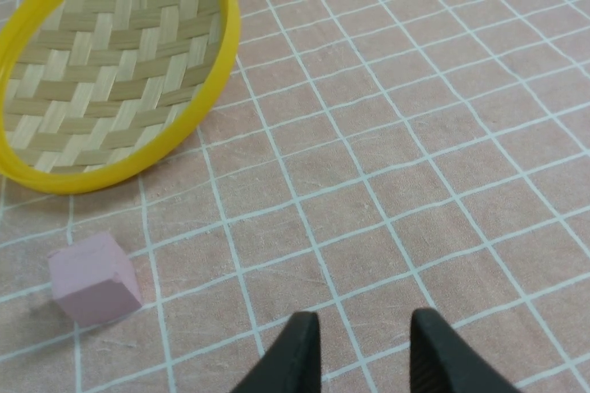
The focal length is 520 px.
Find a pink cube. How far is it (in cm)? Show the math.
Location: (97, 296)
Edge pixels: (76, 242), (109, 320)
Size in pixels = sqrt((109 - 76)^2 + (320 - 242)^2) = 85 px
True size: about 4.7 cm
Depth = focal length * true size / size in pixels = 520 * 4.7 / 85 = 28.8 cm
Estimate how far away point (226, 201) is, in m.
0.344
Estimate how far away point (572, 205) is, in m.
0.315
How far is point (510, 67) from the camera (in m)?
0.402
